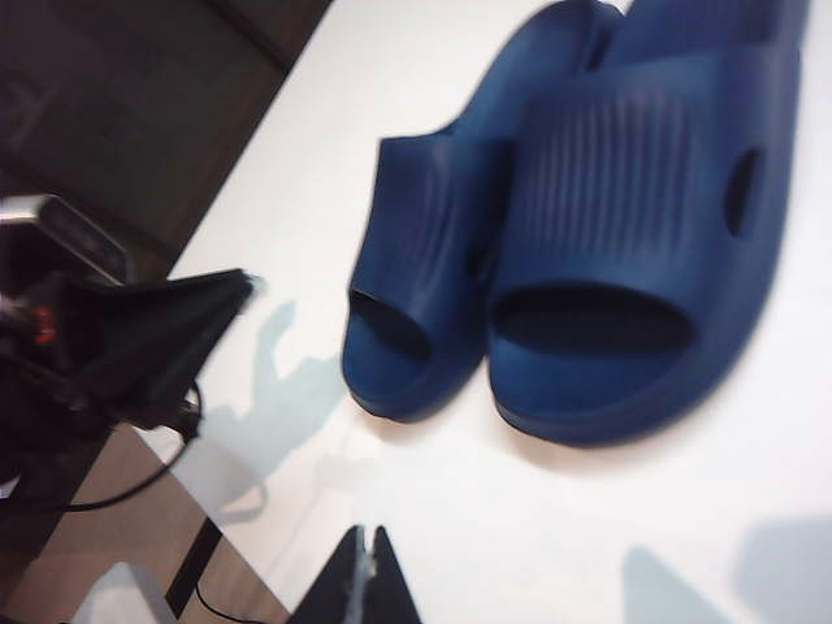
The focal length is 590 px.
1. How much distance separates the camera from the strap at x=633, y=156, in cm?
22.4 centimetres or so.
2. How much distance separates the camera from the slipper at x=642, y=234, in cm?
22.0 centimetres or so.
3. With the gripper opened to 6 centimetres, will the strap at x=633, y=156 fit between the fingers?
No.
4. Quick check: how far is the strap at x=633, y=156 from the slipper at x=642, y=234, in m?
approx 0.030 metres
